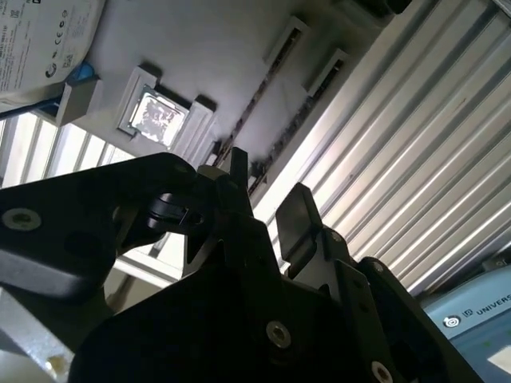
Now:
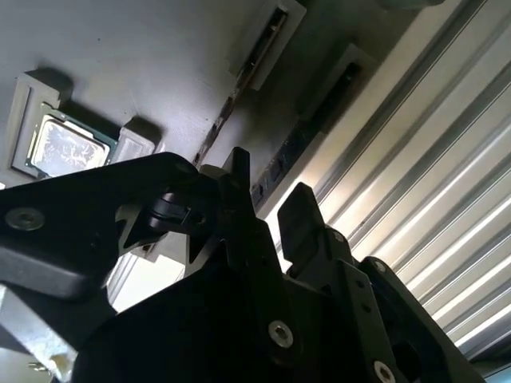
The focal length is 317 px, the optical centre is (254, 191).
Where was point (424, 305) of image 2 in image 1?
[398, 241]
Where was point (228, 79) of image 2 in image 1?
[262, 70]
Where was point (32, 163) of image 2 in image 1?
[132, 125]
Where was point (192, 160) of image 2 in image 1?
[235, 125]
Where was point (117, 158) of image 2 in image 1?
[187, 122]
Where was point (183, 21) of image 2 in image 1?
[235, 35]
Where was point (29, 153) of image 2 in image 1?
[131, 118]
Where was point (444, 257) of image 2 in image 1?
[410, 201]
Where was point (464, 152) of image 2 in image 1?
[418, 121]
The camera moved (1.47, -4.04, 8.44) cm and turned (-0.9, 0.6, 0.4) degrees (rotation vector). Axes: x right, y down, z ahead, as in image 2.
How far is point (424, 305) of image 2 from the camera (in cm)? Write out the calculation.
Same point in image 1: (398, 241)
Lens distortion: small
With the camera's turn undone = (398, 241) rotated by (0.9, -0.6, -0.4) degrees = (394, 235)
Disparity in y = 235 - 305 = -70 px
Pixels from centre = 235 - 191 = 44 px
Depth = (focal length · move down - pixels from centre · move ahead) / disparity = (317 · (-4.04) - 44 · 8.44) / (-70) = (-1280.68 - 371.36) / (-70) = -1652.04 / (-70) = 23.6 cm
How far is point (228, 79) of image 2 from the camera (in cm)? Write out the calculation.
Same point in image 1: (262, 70)
Lens distortion: small
With the camera's turn undone = (262, 70) rotated by (0.9, -0.6, -0.4) degrees = (258, 64)
Disparity in x = 258 - 228 = 30 px
Pixels from centre = 258 - 254 = 4 px
Depth = (focal length · move right - pixels from centre · move ahead) / disparity = (317 · 1.47 - 4 · 8.44) / 30 = (465.99 - 33.76) / 30 = 432.23 / 30 = 14.4 cm
